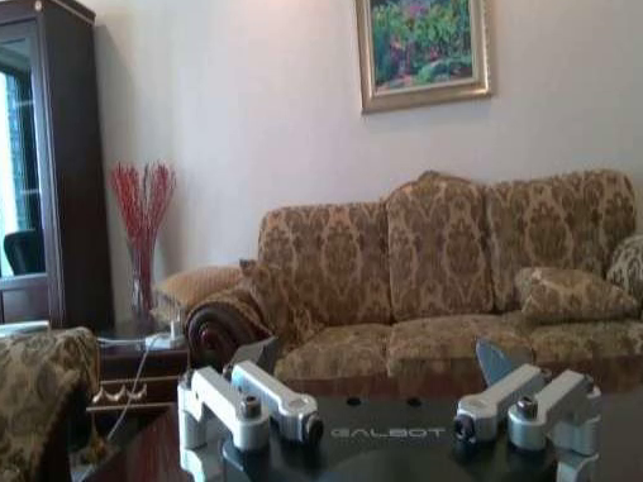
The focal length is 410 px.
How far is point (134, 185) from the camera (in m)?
2.546
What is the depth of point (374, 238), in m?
2.244
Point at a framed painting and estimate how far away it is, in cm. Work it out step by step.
Position in the image: (420, 13)
Endpoints: (359, 38), (486, 30)
Apparent size = √((486 − 359)² + (38 − 30)²) = 127 px
Real size ≈ 76.3 cm
Distance from the camera = focal length × real size ÷ apparent size = 410 × 76.3 ÷ 127 = 246.3 cm
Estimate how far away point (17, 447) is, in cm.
115.7
